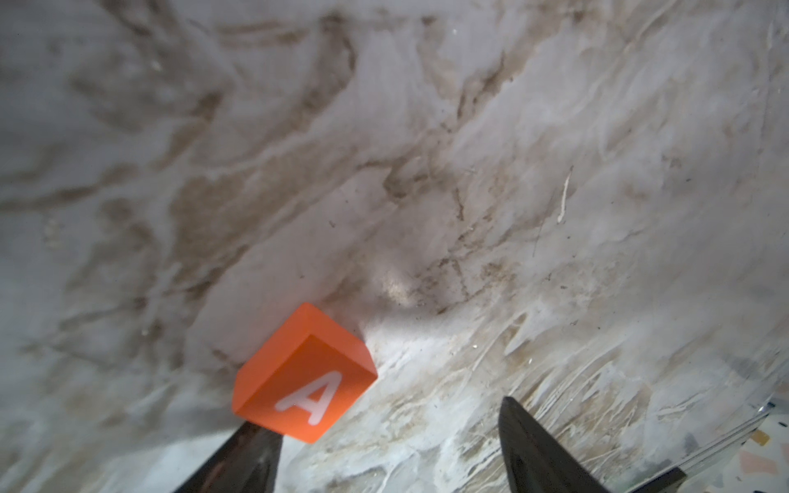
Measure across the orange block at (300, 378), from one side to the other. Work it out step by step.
Physical size ≈ 3.2 cm
Opposite edges: (264, 344), (340, 417)
Apparent size = √((340 − 264)² + (417 − 344)²) = 105 px
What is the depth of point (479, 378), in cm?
12.9
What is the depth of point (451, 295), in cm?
10.3
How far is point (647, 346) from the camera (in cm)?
17.6
